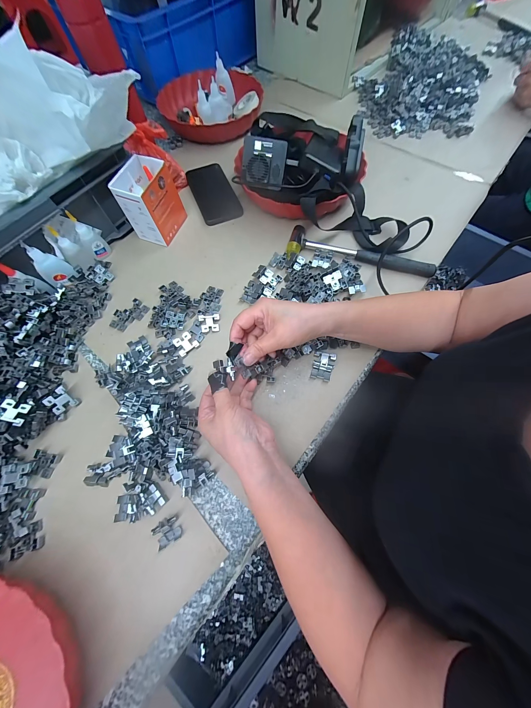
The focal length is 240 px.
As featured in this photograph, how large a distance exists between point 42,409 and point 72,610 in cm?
23.2

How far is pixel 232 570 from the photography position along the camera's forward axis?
0.271 meters

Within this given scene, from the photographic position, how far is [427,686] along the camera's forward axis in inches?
5.86

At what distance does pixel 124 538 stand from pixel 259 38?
117.5 centimetres

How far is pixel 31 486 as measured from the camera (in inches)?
12.07

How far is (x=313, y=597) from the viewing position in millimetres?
210

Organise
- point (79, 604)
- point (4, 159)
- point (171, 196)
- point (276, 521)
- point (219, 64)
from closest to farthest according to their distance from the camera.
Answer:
point (276, 521), point (79, 604), point (4, 159), point (171, 196), point (219, 64)

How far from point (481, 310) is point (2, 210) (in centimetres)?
61.5

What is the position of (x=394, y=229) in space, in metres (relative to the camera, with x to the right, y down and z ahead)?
(0.235, -0.228, 0.436)

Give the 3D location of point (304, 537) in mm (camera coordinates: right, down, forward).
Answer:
(38, 177, 230)

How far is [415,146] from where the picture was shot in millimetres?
557

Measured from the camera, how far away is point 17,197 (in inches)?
12.44

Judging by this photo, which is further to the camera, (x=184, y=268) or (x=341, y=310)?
(x=184, y=268)

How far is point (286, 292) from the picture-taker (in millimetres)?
384

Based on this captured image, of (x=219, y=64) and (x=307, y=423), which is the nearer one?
(x=307, y=423)

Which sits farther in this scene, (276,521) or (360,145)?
(360,145)

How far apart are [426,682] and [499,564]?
10.2 cm

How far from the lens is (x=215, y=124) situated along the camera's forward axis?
0.527 metres

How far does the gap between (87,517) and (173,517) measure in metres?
0.111

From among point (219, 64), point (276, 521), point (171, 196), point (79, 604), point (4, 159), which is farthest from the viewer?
point (219, 64)

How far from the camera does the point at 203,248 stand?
17.73 inches

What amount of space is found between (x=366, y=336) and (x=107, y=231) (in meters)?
0.494

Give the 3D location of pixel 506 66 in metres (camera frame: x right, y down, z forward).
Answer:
(0.699, -0.832, 0.691)
